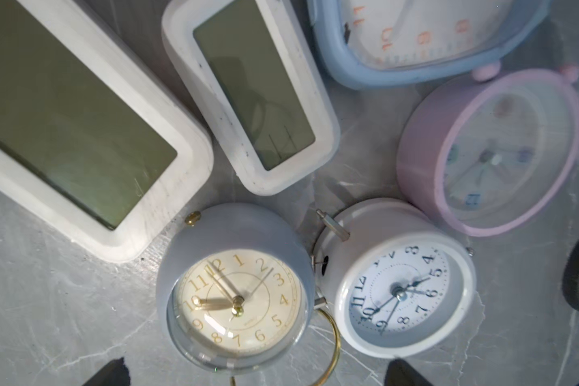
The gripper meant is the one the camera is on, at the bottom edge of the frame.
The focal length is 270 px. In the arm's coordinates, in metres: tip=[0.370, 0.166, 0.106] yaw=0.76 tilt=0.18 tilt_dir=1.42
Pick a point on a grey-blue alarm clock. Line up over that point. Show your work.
Grey-blue alarm clock: pixel (237, 293)
Where the gripper would land: (245, 290)
Error right in the image ~ -0.004 m
Error up in the image ~ -0.001 m
Image right, in the arm's axes = (cos(yaw), sin(yaw)) = (cos(0.76), sin(0.76)) = (0.725, 0.689)
Image up, in the arm's axes = (-sin(yaw), cos(yaw)) = (-0.689, 0.725)
Move = error right * image right + error up * image up = -0.004 * (0.725, 0.689) + (-0.001) * (-0.689, 0.725) = (-0.002, -0.003) m
New position = tip + move = (0.370, 0.166) + (-0.002, -0.003) = (0.368, 0.163) m
Length of the move = sqrt((-0.002)**2 + (-0.003)**2) = 0.004 m
Lined up already (within 0.02 m)? 0.004 < 0.02, so yes
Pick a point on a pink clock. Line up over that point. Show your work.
Pink clock: pixel (486, 150)
Where the gripper would land: (245, 290)
Error right in the image ~ 0.141 m
Error up in the image ~ 0.062 m
Image right, in the arm's axes = (cos(yaw), sin(yaw)) = (cos(0.76), sin(0.76)) = (0.725, 0.689)
Image up, in the arm's axes = (-sin(yaw), cos(yaw)) = (-0.689, 0.725)
Move = error right * image right + error up * image up = 0.141 * (0.725, 0.689) + 0.062 * (-0.689, 0.725) = (0.060, 0.142) m
New position = tip + move = (0.370, 0.166) + (0.060, 0.142) = (0.430, 0.308) m
Length of the move = sqrt(0.060**2 + 0.142**2) = 0.154 m
Lined up already (within 0.02 m)? 0.154 >= 0.02, so no
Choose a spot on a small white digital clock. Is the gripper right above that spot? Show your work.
Small white digital clock: pixel (250, 92)
Where the gripper would land: (245, 290)
Error right in the image ~ 0.005 m
Error up in the image ~ 0.088 m
Image right, in the arm's axes = (cos(yaw), sin(yaw)) = (cos(0.76), sin(0.76)) = (0.725, 0.689)
Image up, in the arm's axes = (-sin(yaw), cos(yaw)) = (-0.689, 0.725)
Move = error right * image right + error up * image up = 0.005 * (0.725, 0.689) + 0.088 * (-0.689, 0.725) = (-0.057, 0.067) m
New position = tip + move = (0.370, 0.166) + (-0.057, 0.067) = (0.313, 0.233) m
Length of the move = sqrt((-0.057)**2 + 0.067**2) = 0.088 m
Lined up (within 0.02 m)? 0.088 >= 0.02, so no
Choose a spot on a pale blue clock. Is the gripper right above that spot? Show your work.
Pale blue clock: pixel (424, 25)
Where the gripper would land: (245, 290)
Error right in the image ~ 0.081 m
Error up in the image ~ 0.114 m
Image right, in the arm's axes = (cos(yaw), sin(yaw)) = (cos(0.76), sin(0.76)) = (0.725, 0.689)
Image up, in the arm's axes = (-sin(yaw), cos(yaw)) = (-0.689, 0.725)
Move = error right * image right + error up * image up = 0.081 * (0.725, 0.689) + 0.114 * (-0.689, 0.725) = (-0.020, 0.138) m
New position = tip + move = (0.370, 0.166) + (-0.020, 0.138) = (0.350, 0.304) m
Length of the move = sqrt((-0.020)**2 + 0.138**2) = 0.139 m
Lined up (within 0.02 m)? 0.139 >= 0.02, so no
